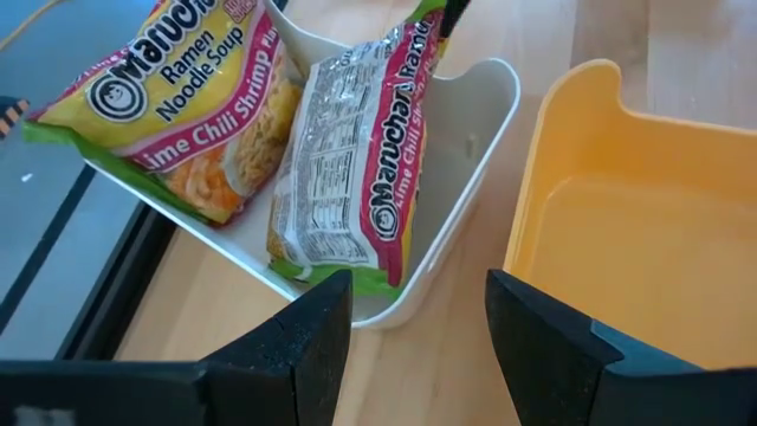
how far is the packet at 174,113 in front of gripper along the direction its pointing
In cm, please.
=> 10 centimetres
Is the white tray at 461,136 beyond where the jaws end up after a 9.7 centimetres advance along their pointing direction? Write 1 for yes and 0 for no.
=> 1
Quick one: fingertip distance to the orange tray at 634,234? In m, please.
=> 0.16 metres
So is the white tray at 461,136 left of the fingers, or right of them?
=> Right
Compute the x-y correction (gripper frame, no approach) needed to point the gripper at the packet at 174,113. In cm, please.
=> 11 centimetres left, 4 centimetres up
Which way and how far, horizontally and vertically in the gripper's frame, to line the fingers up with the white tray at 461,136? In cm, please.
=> 4 centimetres right, 2 centimetres up
